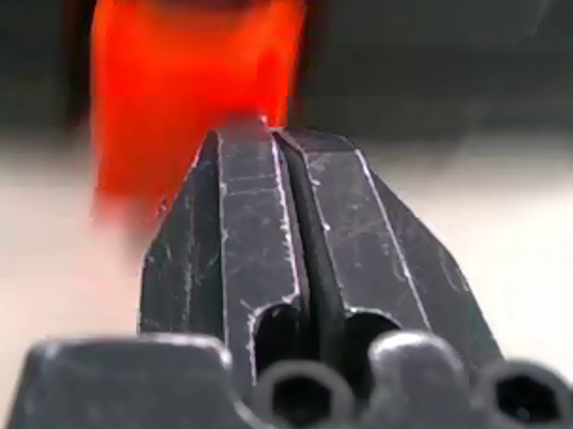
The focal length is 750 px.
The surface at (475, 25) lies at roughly 0.125 m from the camera.
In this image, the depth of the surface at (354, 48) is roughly 0.123 m.
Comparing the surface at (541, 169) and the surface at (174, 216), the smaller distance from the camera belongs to the surface at (174, 216).
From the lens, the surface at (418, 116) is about 0.138 m away.
